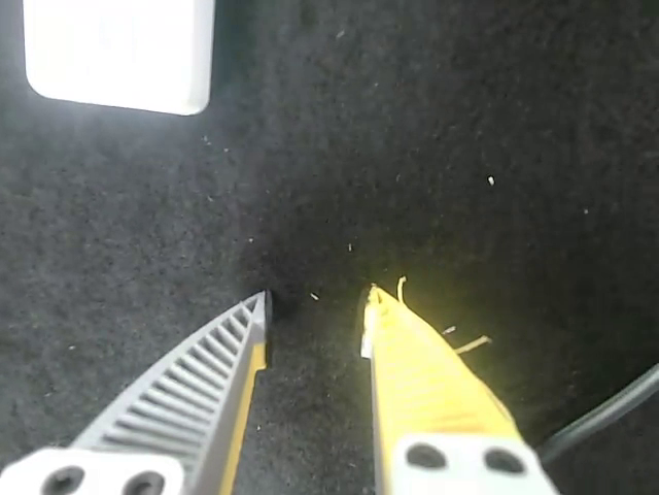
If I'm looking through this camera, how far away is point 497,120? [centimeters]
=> It's roughly 12 centimeters from the lens.
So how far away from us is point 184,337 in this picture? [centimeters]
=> Its depth is about 15 centimeters.
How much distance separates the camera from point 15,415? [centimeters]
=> That's 16 centimeters.
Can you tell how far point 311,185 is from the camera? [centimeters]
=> Depth: 13 centimeters.
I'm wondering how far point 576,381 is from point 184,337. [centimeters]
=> Straight line: 12 centimeters.
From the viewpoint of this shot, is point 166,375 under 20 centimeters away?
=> yes
